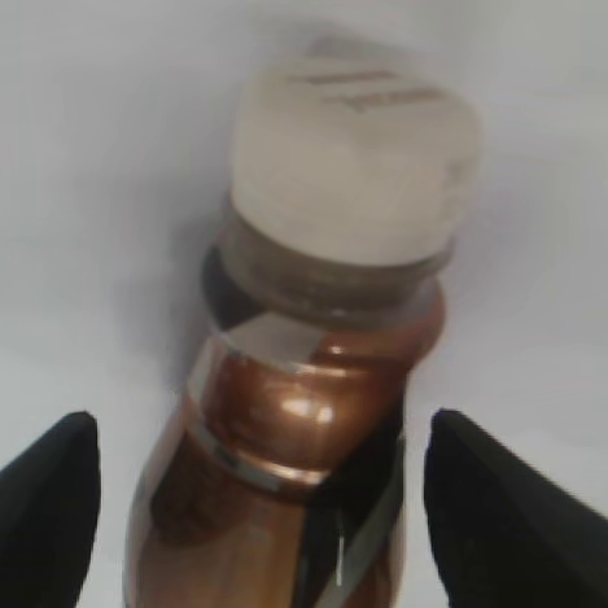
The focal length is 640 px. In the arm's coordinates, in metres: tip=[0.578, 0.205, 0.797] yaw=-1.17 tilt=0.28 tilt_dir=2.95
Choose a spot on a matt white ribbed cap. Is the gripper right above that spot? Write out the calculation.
Matt white ribbed cap: pixel (351, 161)
Where the gripper would land: (261, 458)
Gap right in the image ≈ 0.011 m
Gap up in the image ≈ 0.065 m
Image right, in the arm's axes = (cos(yaw), sin(yaw)) = (cos(-1.17), sin(-1.17)) = (0.390, -0.921)
Image up, in the arm's axes = (-sin(yaw), cos(yaw)) = (0.921, 0.390)
Move = gap right * image right + gap up * image up = 0.011 * (0.390, -0.921) + 0.065 * (0.921, 0.390) = (0.064, 0.015) m
Goal = tip + move = (0.578, 0.205) + (0.064, 0.015) = (0.642, 0.220) m
Length of the move = sqrt(0.064^2 + 0.015^2) = 0.066 m
Lined up (within 0.02 m)? 0.066 >= 0.02, so no
